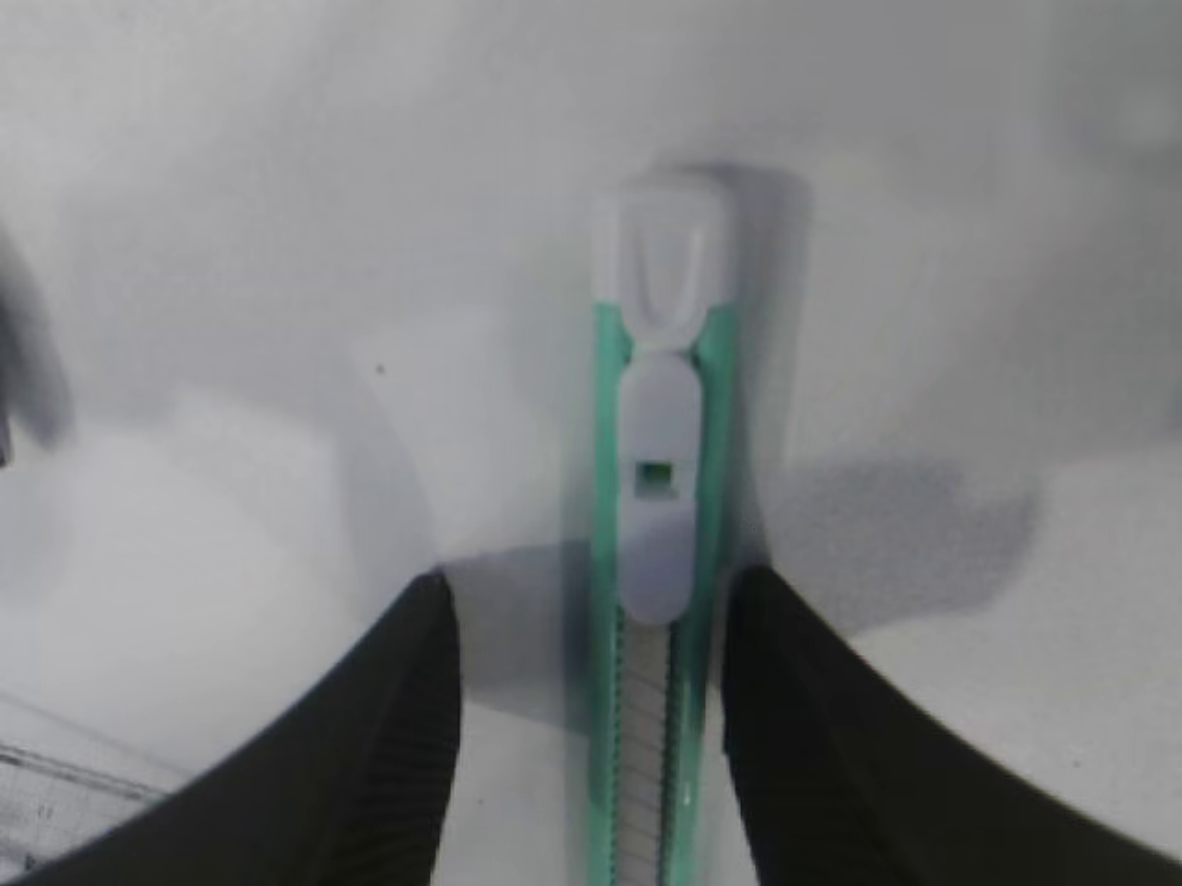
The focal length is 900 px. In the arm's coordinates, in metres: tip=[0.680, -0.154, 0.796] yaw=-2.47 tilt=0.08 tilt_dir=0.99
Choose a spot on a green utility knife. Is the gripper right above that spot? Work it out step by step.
Green utility knife: pixel (667, 229)
Going straight down, the gripper lands at: (585, 598)
Error right in the picture ≈ 0.008 m
Error up in the picture ≈ 0.052 m
Picture right, in the arm's axes = (cos(yaw), sin(yaw)) = (cos(-2.47), sin(-2.47)) = (-0.783, -0.622)
Picture up, in the arm's axes = (-sin(yaw), cos(yaw)) = (0.622, -0.783)
Move = error right * picture right + error up * picture up = 0.008 * (-0.783, -0.622) + 0.052 * (0.622, -0.783) = (0.026, -0.046) m
Target = tip + move = (0.680, -0.154) + (0.026, -0.046) = (0.706, -0.200) m
Length of the move = sqrt(0.026^2 + (-0.046)^2) = 0.053 m
Lined up (within 0.02 m)? 0.053 >= 0.02, so no
